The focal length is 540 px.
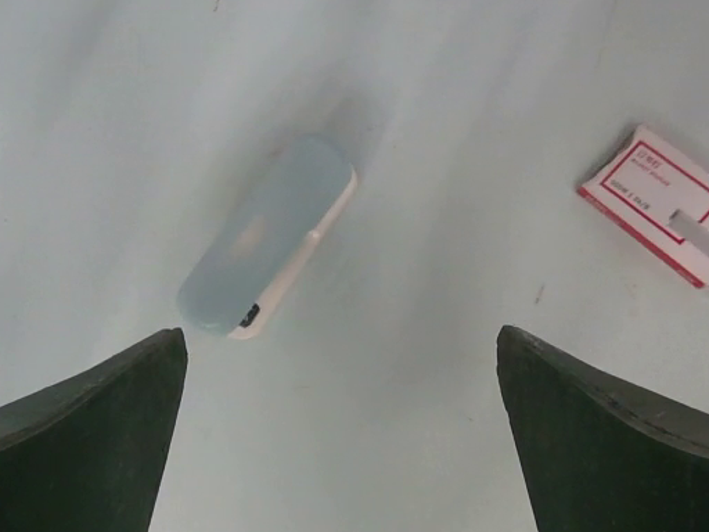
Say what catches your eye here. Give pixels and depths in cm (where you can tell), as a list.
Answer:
- bar (265, 237)
- box (676, 204): 23.8 cm

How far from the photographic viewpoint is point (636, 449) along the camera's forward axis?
79mm

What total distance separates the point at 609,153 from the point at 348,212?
5.00 inches

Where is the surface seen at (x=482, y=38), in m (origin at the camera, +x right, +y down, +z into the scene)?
(0.064, -0.114, 0.275)

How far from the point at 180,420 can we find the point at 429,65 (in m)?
0.225

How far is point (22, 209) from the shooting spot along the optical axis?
12.66 inches

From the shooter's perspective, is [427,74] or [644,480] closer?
[644,480]

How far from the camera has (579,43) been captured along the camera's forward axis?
26.4 cm

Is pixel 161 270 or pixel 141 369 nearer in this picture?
pixel 141 369

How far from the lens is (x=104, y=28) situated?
12.83 inches

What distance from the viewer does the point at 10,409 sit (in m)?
0.089

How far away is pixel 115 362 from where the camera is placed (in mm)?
113

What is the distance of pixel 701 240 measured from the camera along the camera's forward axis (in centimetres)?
23.4

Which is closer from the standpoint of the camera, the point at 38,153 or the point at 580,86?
the point at 580,86

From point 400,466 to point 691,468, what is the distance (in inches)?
7.98

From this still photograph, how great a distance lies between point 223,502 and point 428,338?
0.134 m

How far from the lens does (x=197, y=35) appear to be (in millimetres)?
311

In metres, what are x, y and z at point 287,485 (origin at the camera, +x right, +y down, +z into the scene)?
(-0.034, 0.109, 0.266)
